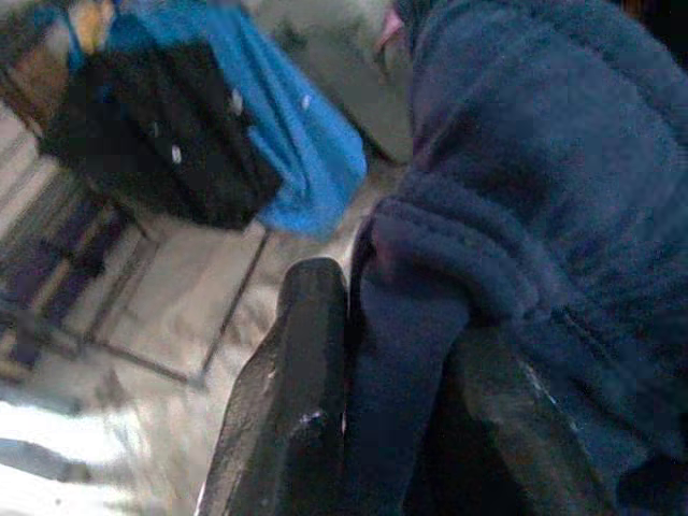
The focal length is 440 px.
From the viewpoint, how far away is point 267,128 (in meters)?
0.941

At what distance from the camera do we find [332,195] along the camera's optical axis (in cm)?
103.6

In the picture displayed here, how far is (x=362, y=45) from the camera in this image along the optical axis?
3.084 feet

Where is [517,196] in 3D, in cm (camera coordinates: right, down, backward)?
(2.8, -1.0, -7.2)

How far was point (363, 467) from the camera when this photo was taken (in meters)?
0.065

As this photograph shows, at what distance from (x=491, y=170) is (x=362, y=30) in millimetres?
968

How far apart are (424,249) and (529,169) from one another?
0.022 meters

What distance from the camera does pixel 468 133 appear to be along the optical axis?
0.073 meters

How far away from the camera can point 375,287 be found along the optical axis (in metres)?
0.070

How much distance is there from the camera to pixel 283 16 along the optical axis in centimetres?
97.2

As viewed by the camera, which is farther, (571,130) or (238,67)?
(238,67)

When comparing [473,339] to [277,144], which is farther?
[277,144]

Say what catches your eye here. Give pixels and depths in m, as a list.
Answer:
- navy garment (517, 214): 0.072 m

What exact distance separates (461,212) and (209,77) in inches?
33.51

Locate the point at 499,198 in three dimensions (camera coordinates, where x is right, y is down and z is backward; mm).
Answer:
(26, -10, -72)

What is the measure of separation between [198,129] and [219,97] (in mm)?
74

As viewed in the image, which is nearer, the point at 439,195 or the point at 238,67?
the point at 439,195

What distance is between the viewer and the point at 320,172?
100.1 centimetres
